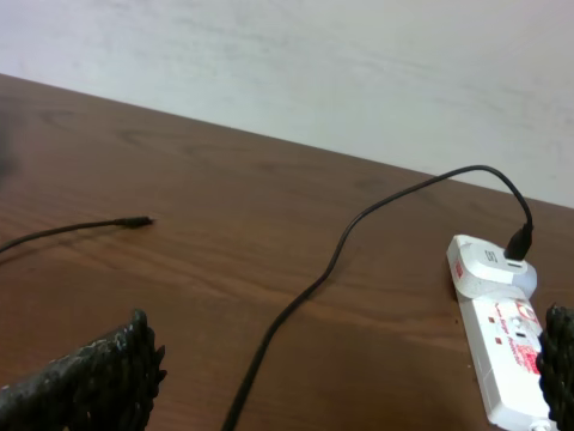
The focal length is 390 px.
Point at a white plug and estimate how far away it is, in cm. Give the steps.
Pixel: (495, 280)
Edge pixels: (469, 342), (538, 324)
Size in the image = √((538 − 469)² + (342 − 324)²) = 71 px
True size ≈ 5.9 cm
Distance = focal length × true size / size in the image = 390 × 5.9 / 71 = 32.4 cm
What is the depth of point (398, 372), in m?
0.290
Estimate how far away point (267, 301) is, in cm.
32.7
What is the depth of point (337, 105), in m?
0.581
